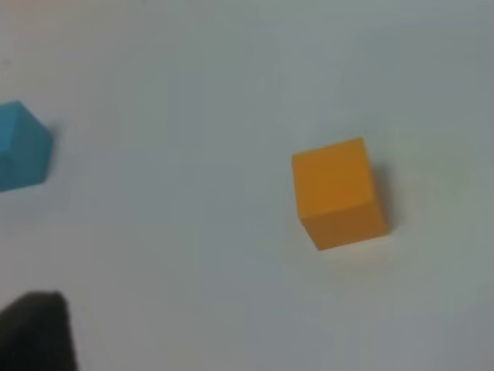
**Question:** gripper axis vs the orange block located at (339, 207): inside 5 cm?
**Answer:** No

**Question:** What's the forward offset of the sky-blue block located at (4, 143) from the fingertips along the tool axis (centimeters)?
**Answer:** 25 cm

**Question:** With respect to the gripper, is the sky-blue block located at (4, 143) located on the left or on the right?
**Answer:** Left

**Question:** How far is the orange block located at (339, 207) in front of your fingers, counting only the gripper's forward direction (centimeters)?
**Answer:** 18 cm

